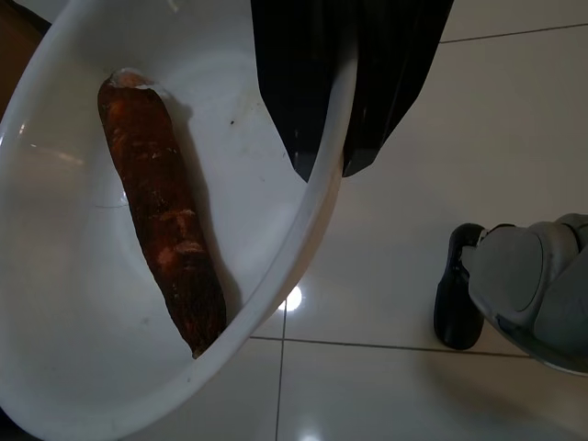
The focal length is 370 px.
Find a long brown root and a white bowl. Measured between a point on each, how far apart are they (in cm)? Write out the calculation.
Long brown root: at (165, 229), depth: about 12.2 cm
White bowl: at (56, 349), depth: about 13.5 cm
Difference in the image plane: about 6.5 cm
Depth difference = 13.5 - 12.2 = 1.3 cm
Total distance = sqrt(difference in the image plane^2 + depth difference^2) = sqrt(6.5^2 + 1.3^2) = 6.6 cm
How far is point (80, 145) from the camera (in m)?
0.17
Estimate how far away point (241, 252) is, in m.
0.12
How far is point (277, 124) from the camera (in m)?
0.08
